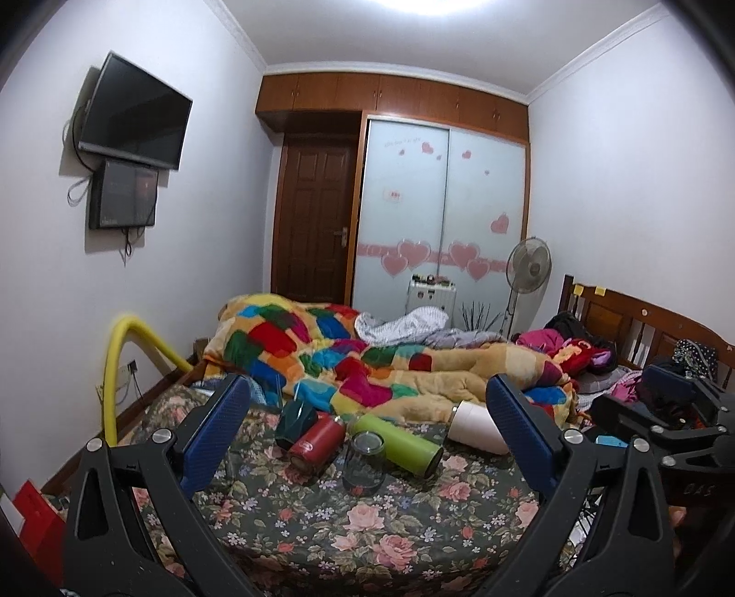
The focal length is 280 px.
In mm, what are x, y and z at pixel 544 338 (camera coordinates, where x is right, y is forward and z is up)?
(1024, 1401, -245)

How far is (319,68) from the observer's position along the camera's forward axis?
1.943m

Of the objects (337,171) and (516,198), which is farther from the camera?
(337,171)

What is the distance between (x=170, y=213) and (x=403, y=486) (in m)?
1.709

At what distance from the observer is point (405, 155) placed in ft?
7.198

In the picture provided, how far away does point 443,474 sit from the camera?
1.398 ft

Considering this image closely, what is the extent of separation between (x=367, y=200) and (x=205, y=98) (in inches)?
60.94

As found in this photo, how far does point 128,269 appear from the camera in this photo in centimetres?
101.6

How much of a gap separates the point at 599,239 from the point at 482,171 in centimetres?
123.9

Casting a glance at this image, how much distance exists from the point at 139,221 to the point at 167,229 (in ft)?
1.122

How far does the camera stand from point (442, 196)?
2255mm

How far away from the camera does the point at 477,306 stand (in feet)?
7.878

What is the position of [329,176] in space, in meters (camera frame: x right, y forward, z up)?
(-0.406, 2.808, 1.277)

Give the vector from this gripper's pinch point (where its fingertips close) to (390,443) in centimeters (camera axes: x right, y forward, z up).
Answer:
(4.0, 31.3, -22.1)

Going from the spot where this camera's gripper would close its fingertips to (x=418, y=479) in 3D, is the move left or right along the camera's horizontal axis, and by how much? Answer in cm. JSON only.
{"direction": "right", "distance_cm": 9.0}

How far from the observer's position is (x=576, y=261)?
60.21 inches

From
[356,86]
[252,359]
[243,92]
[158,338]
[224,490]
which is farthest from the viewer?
[356,86]

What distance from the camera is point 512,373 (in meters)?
0.831

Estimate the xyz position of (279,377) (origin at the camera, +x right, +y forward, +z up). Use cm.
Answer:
(-26.5, 80.2, -24.7)

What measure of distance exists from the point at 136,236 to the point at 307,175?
2.100m

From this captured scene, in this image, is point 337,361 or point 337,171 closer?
point 337,361

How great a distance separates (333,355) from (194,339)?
1.272 meters

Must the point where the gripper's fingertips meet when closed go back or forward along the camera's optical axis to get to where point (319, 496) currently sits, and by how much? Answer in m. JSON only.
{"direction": "forward", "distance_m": 0.238}

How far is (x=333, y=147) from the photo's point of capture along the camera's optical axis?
107.97 inches

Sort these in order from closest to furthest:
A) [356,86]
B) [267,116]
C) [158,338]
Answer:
1. [158,338]
2. [356,86]
3. [267,116]

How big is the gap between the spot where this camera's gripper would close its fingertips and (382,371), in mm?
862

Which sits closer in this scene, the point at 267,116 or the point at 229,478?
the point at 229,478
